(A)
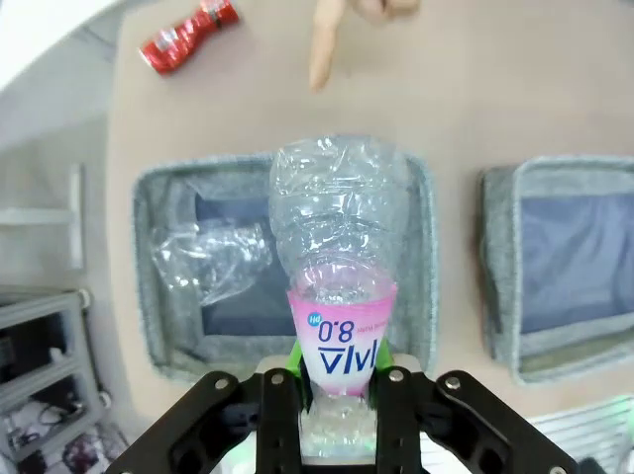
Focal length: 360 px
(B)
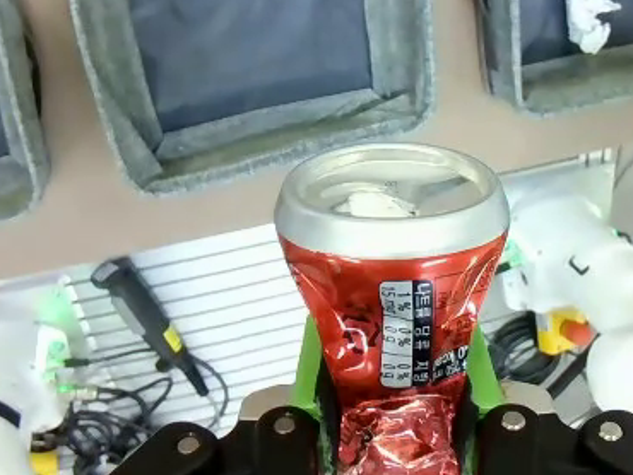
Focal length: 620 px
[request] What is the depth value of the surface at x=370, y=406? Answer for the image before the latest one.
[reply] The camera depth at the surface at x=370, y=406 is 11.8 centimeters.
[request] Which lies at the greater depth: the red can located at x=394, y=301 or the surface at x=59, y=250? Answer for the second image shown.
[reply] Given the red can located at x=394, y=301 and the surface at x=59, y=250, the farther one from the lens is the surface at x=59, y=250.
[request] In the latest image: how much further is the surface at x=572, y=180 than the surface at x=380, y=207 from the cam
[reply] Compared with the surface at x=380, y=207, the surface at x=572, y=180 is farther from the lens by 75.0 centimeters.
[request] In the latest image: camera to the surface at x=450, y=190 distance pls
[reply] The distance from the camera to the surface at x=450, y=190 is 12.4 centimeters.
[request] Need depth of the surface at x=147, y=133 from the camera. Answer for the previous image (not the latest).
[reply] The camera depth at the surface at x=147, y=133 is 40.4 centimeters.
